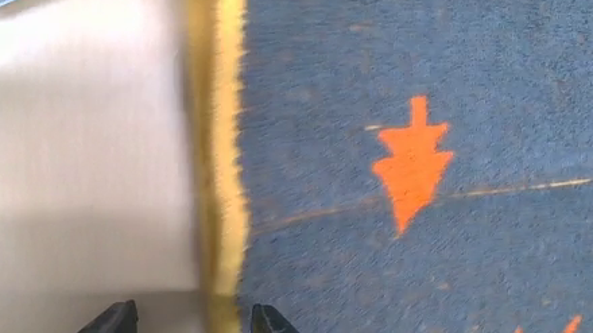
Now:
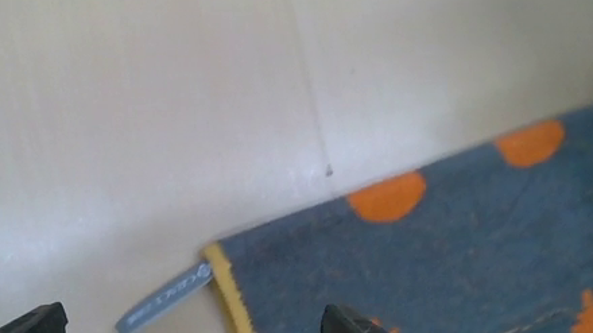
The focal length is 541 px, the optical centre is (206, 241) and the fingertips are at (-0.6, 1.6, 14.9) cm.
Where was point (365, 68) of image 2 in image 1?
out of view
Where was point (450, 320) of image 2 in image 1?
[520, 136]
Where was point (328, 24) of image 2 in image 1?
out of view
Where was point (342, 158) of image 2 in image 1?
out of view
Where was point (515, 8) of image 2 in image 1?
out of view
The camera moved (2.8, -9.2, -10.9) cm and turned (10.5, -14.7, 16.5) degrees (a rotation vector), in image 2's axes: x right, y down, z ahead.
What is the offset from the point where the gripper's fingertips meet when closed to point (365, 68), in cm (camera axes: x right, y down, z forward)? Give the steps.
Match in image 1: out of view, so can't triangulate
Depth by eye ≈ 27.3 cm
Right of the camera = (x - centre x) · depth / focal length = (365 - 206) · 27.3 / 541 = 8.0 cm
Down from the camera = (y - centre y) · depth / focal length = (68 - 241) · 27.3 / 541 = -8.7 cm
Offset = (right, down, depth) - fingertips = (8.0, -8.7, 27.3) - (-0.6, 1.6, 14.9) = (8.6, -10.3, 12.4) cm
Between the fingers? no
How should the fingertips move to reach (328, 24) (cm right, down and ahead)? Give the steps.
Match in image 1: out of view, so can't triangulate
Depth by eye ≈ 27.1 cm
Right of the camera = (x - centre x) · depth / focal length = (328 - 206) · 27.1 / 541 = 6.1 cm
Down from the camera = (y - centre y) · depth / focal length = (24 - 241) · 27.1 / 541 = -10.9 cm
Offset = (right, down, depth) - fingertips = (6.1, -10.9, 27.1) - (-0.6, 1.6, 14.9) = (6.7, -12.5, 12.2) cm
Between the fingers? no
